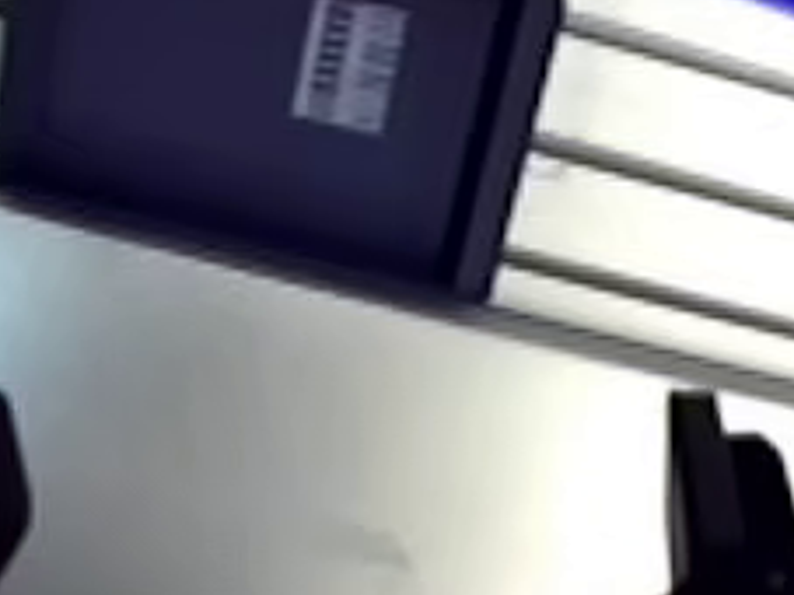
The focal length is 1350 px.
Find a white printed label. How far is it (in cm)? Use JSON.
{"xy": [355, 36], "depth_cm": 50.8}
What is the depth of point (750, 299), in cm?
56.1
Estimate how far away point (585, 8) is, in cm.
51.2
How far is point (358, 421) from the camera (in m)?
0.567
